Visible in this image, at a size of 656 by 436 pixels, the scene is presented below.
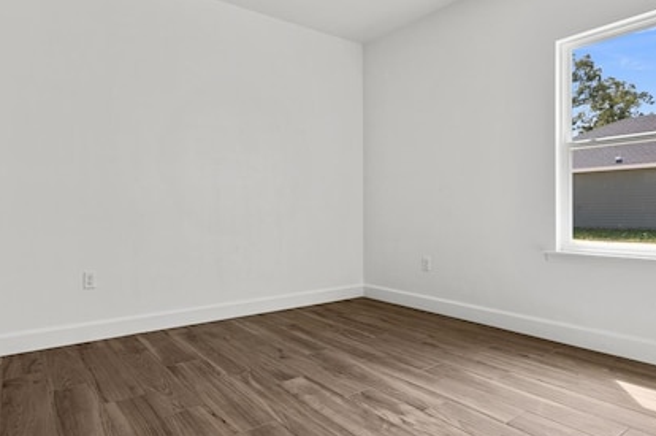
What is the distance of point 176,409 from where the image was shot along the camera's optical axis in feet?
5.89

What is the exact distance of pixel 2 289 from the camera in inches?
91.3

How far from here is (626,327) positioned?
2680 mm

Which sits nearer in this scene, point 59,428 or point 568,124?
point 59,428

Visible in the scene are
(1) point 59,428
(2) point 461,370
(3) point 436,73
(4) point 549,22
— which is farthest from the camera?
(3) point 436,73

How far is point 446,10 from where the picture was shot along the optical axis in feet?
11.7

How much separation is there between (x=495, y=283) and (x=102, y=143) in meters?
3.06

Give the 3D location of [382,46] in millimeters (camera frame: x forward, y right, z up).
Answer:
(4115, 515, 1700)

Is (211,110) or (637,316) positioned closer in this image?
(637,316)

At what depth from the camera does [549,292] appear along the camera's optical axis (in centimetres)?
302

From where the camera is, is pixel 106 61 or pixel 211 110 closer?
pixel 106 61

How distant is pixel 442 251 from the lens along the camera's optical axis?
365 centimetres

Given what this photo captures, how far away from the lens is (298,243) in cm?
382

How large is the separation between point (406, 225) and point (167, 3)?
2744mm

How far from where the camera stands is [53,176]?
2487mm

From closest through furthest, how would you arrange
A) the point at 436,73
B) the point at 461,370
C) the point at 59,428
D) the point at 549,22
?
the point at 59,428, the point at 461,370, the point at 549,22, the point at 436,73

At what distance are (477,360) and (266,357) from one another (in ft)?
4.12

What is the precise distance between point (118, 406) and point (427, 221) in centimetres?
281

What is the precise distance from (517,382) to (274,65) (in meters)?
2.98

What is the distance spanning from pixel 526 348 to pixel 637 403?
76cm

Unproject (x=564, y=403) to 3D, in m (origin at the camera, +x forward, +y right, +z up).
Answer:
(2.04, 1.07, -0.85)

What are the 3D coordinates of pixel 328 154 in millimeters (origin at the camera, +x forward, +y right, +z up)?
(4055, -17, 628)

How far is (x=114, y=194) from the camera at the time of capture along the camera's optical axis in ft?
8.99
